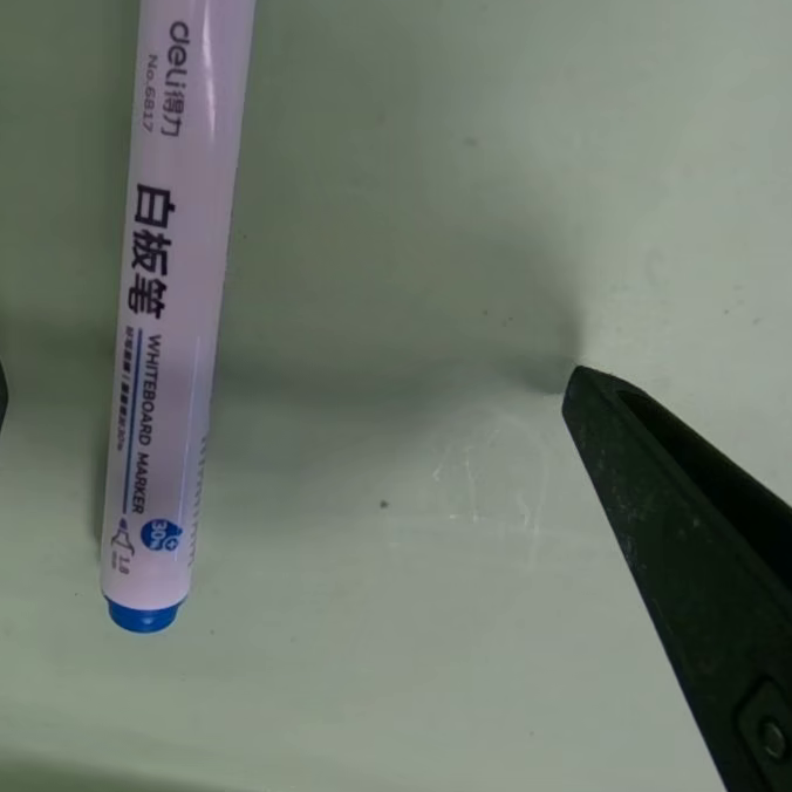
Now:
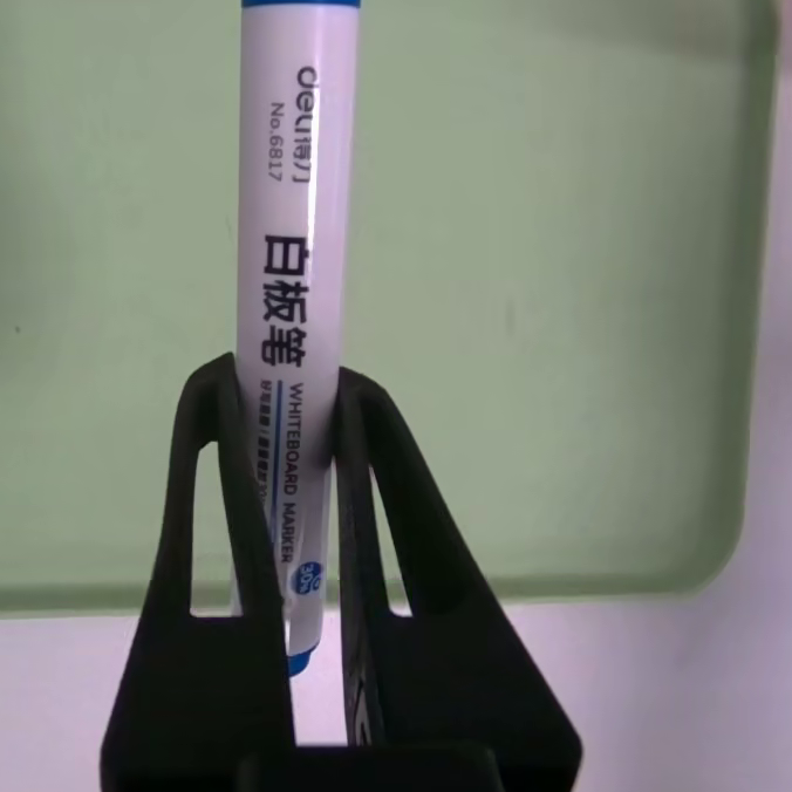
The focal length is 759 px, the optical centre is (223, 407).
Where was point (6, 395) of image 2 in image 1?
[314, 541]
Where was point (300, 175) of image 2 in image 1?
moved
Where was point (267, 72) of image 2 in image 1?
moved
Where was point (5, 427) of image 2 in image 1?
[298, 587]
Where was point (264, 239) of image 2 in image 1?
moved
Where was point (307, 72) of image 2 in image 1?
moved
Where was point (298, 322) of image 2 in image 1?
moved
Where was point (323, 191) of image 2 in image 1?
moved
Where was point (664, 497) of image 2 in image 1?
out of view
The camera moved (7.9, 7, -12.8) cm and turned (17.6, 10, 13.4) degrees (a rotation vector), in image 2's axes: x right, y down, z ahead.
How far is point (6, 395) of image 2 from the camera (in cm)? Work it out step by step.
In image 1: (314, 541)
Lens distortion: small
Without the rotation = (314, 541) rotated by (-17.6, -10, -13.4) degrees = (244, 787)
Parallax in y = 787 - 395 = 392 px
Pixels from centre = 787 - 407 = 380 px
Depth = (focal length × move down - pixels from centre × move ahead) / parallax = (759 × 7 - 380 × (-12.8)) / 392 = (5313 - (-4864)) / 392 = 10177 / 392 = 26.0 cm
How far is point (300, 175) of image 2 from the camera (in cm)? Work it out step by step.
In image 1: it moved, so can't triangulate
Depth by eye ≈ 9.1 cm
